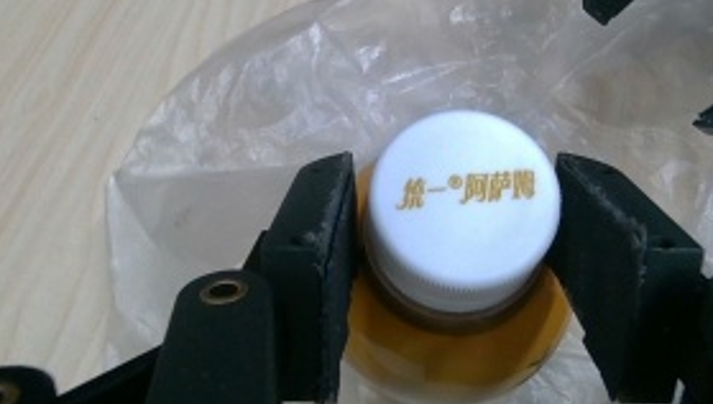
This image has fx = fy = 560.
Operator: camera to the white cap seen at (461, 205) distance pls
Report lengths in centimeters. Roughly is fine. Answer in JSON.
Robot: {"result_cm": 8}
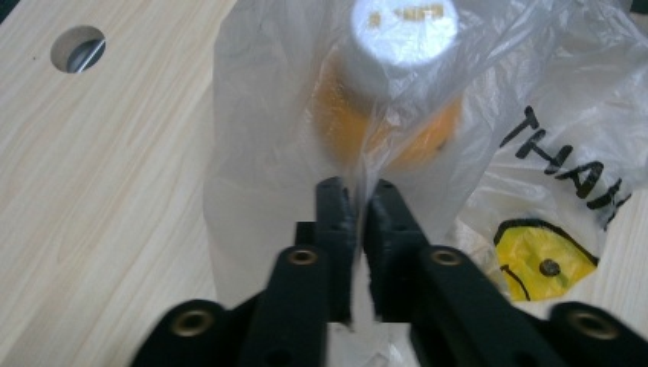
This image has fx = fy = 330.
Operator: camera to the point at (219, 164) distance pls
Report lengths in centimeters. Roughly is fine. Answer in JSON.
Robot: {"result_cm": 24}
